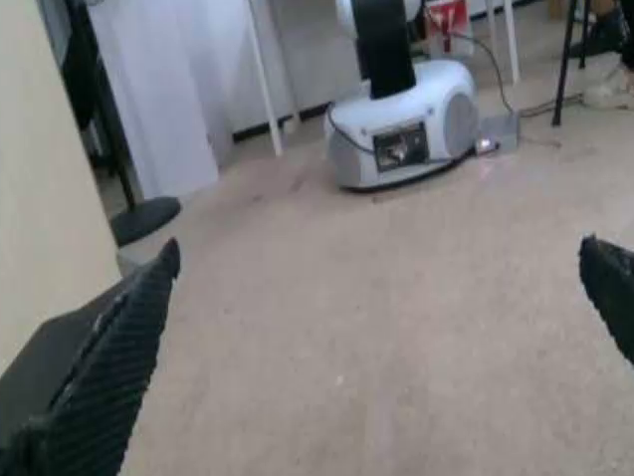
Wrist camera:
Query: How far would I have to move to get from point <552, 344> to point <46, 234> in a straight line?
Options: 0.75 m | 3.34 m | 2.03 m | 1.23 m
Result: 1.23 m
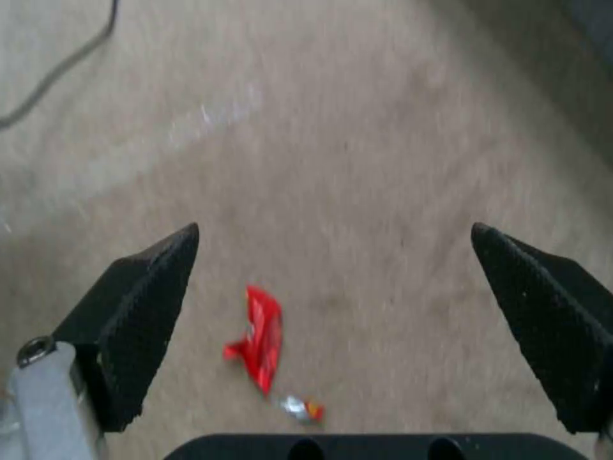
Query: How far would I have to move to get from point <89, 109> to point <121, 34> in a straight line?
Options: 0.08 m | 0.04 m | 0.25 m | 0.14 m
Result: 0.14 m
